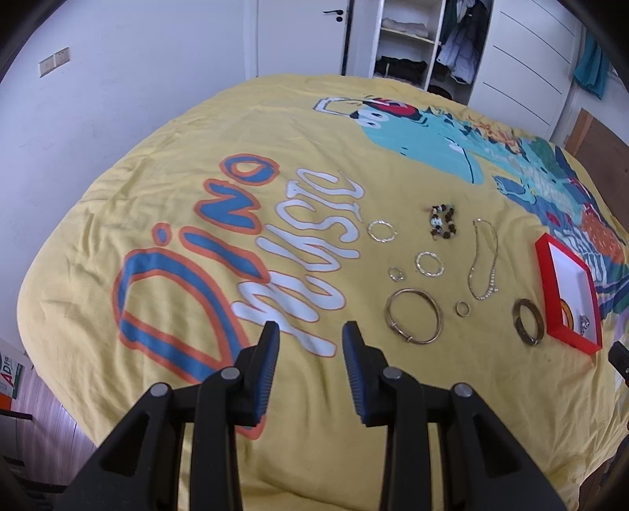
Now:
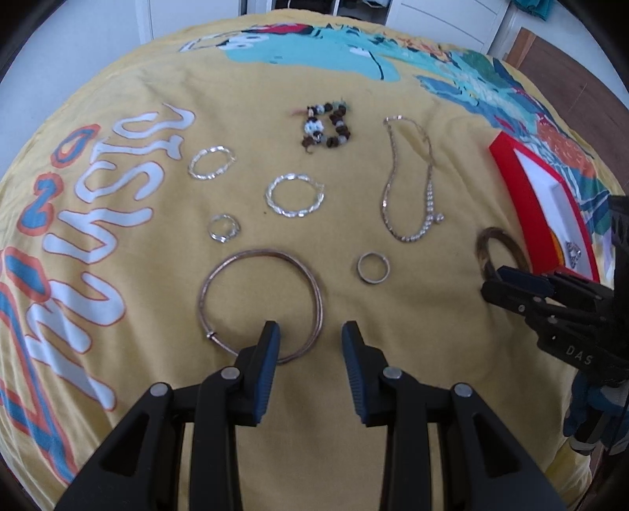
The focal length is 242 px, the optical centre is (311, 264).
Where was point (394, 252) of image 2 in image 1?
[472, 303]
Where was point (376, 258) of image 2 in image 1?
[465, 304]
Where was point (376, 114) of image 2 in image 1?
[469, 215]
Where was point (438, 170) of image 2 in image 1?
[499, 260]
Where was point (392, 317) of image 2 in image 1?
[468, 334]
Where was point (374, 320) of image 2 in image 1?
[461, 333]
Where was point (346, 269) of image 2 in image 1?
[451, 307]
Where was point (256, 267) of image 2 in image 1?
[413, 297]
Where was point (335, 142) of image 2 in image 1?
[448, 235]
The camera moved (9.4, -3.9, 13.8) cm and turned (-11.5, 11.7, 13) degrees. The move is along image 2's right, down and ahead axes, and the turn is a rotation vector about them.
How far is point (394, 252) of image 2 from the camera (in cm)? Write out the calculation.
In image 1: (472, 303)
Lens distortion: too large to triangulate
Depth ≈ 15.4 cm
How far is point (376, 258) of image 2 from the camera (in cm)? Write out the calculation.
In image 1: (465, 304)
Lens distortion: too large to triangulate
Depth ≈ 15.1 cm
